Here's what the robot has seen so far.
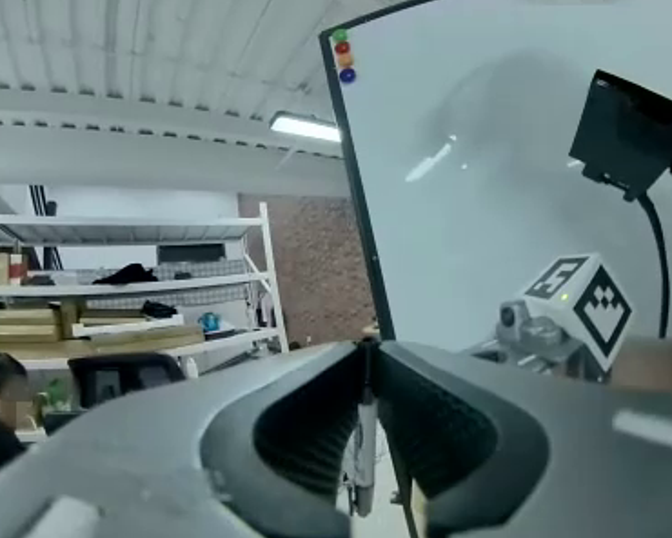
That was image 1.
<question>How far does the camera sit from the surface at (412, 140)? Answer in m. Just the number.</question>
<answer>0.35</answer>
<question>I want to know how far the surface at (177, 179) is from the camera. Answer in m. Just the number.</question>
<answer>2.34</answer>
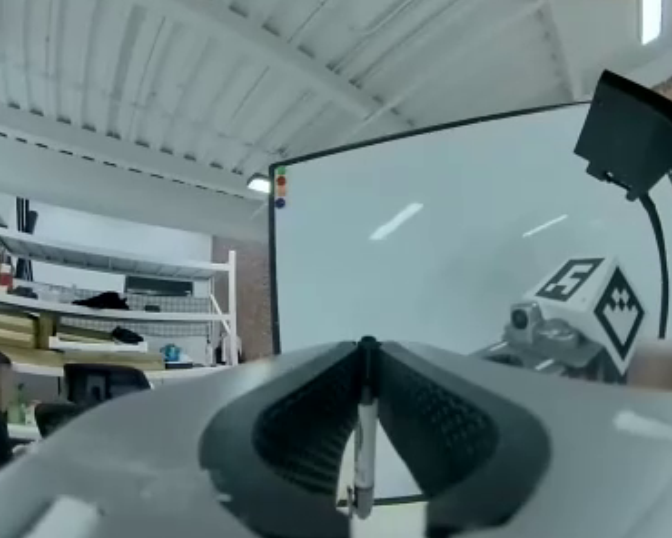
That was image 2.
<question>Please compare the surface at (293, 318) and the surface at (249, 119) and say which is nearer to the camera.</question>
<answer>surface at (293, 318)</answer>
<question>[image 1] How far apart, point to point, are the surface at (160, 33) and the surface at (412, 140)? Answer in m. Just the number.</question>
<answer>1.89</answer>
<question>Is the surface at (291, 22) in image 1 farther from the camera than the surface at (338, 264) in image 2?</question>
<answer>Yes</answer>
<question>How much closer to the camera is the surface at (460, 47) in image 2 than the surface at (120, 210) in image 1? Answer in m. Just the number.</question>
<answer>1.81</answer>
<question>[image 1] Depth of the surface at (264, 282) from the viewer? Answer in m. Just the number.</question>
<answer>2.13</answer>
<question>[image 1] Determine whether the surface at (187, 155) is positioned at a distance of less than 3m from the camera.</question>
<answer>Yes</answer>
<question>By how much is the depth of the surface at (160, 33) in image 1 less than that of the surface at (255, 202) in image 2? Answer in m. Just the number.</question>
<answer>2.10</answer>
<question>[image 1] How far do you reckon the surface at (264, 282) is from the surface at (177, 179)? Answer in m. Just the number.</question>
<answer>1.34</answer>
